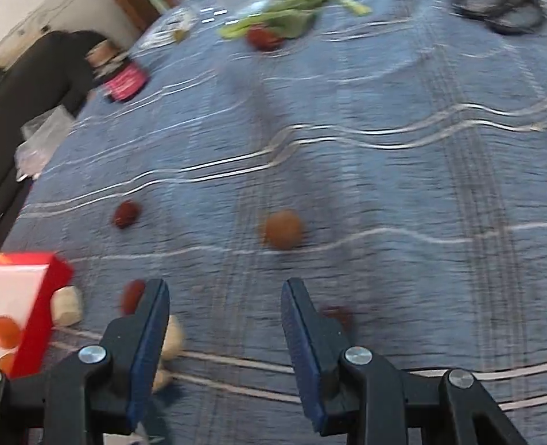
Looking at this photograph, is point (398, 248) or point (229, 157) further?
point (229, 157)

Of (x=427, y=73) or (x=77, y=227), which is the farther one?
(x=77, y=227)

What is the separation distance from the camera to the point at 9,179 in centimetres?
92.8

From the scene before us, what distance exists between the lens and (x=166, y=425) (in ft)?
0.573

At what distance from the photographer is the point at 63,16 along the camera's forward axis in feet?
3.869

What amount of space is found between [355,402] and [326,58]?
291mm

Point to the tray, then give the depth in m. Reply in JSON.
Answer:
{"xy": [43, 315], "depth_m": 0.250}

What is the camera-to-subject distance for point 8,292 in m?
0.309

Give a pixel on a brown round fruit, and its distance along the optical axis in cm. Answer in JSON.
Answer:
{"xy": [282, 228], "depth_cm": 20.2}

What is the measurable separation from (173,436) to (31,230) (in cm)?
33.8

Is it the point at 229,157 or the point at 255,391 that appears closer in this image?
the point at 255,391

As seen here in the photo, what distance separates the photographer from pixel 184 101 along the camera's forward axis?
14.48 inches

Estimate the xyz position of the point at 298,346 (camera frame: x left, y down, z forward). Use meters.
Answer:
(-0.007, 0.033, 0.092)

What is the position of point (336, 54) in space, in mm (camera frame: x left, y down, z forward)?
(-62, -151, 294)

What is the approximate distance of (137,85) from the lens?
1.447ft

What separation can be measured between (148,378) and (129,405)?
12 millimetres

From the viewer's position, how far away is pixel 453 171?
0.612ft

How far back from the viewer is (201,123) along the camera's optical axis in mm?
327

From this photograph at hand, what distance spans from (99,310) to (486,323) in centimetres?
26.1
